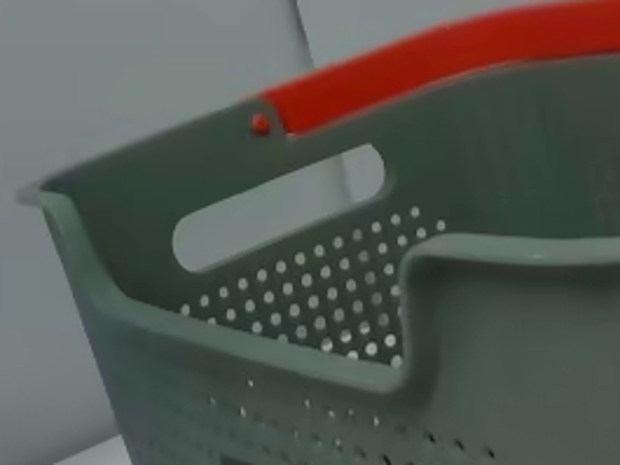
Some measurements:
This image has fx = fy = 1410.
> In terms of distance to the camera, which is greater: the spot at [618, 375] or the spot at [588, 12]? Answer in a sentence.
Of the spot at [618, 375] and the spot at [588, 12], the camera is farther from the spot at [588, 12].
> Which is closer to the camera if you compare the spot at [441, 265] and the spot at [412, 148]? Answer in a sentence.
Comparing the spot at [441, 265] and the spot at [412, 148], the smaller distance from the camera belongs to the spot at [441, 265].
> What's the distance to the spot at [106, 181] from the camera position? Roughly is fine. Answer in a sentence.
The range from the camera to the spot at [106, 181] is 57 centimeters.
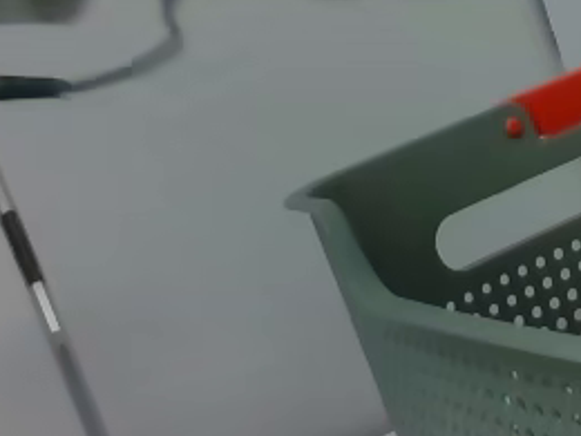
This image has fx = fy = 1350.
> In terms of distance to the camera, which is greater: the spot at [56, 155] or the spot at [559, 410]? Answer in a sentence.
Of the spot at [56, 155] and the spot at [559, 410], the camera is farther from the spot at [56, 155].
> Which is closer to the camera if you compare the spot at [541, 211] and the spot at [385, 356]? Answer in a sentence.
Comparing the spot at [541, 211] and the spot at [385, 356], the smaller distance from the camera belongs to the spot at [385, 356].
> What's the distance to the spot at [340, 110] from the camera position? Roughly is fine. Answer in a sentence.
The range from the camera to the spot at [340, 110] is 82 centimeters.
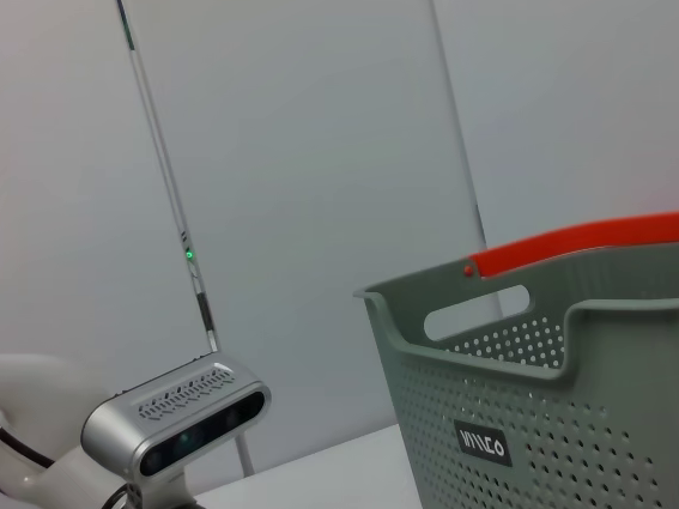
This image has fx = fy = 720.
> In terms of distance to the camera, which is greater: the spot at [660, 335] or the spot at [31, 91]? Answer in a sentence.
Of the spot at [660, 335] and the spot at [31, 91], the camera is farther from the spot at [31, 91].
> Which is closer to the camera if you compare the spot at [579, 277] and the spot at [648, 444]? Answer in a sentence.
Comparing the spot at [579, 277] and the spot at [648, 444], the smaller distance from the camera belongs to the spot at [648, 444].
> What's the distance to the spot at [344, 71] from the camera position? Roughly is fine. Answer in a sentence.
The range from the camera to the spot at [344, 71] is 84 centimeters.
